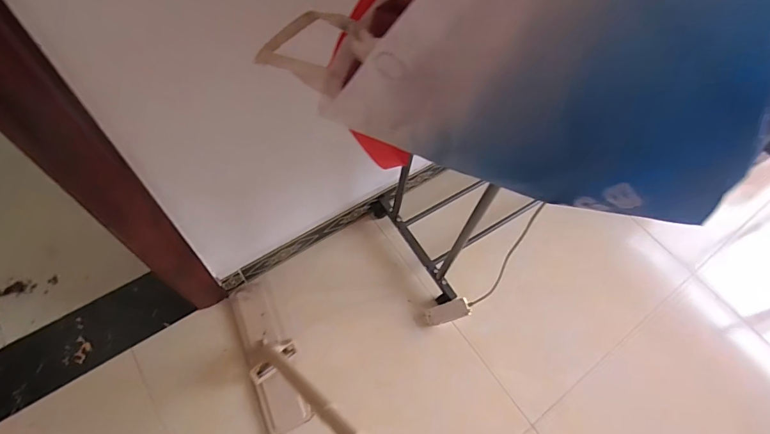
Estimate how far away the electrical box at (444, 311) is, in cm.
124.2
